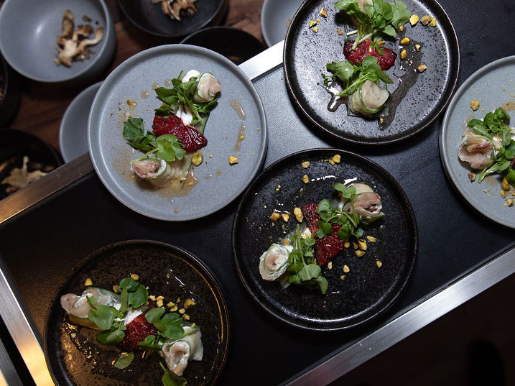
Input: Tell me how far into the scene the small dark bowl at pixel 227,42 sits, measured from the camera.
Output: Estimated at 73 cm.
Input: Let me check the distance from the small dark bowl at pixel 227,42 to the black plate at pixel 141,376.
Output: Looks like 45 cm.
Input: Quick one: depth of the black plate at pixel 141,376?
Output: Approximately 56 cm.
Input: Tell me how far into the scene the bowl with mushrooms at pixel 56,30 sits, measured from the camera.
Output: Approximately 77 cm.
